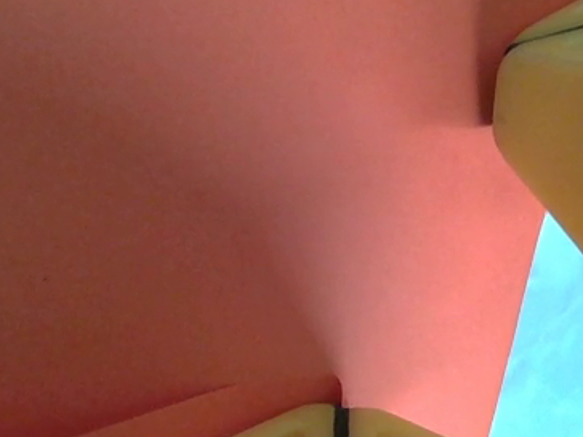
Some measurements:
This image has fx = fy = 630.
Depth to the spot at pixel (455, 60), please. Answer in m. 0.084 metres
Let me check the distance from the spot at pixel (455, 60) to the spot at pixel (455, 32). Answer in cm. 0.4 centimetres
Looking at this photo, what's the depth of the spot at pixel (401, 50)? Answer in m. 0.080 metres
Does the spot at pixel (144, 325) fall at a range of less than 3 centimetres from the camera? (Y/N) N
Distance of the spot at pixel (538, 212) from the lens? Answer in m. 0.104 metres
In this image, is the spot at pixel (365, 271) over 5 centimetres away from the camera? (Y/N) Y
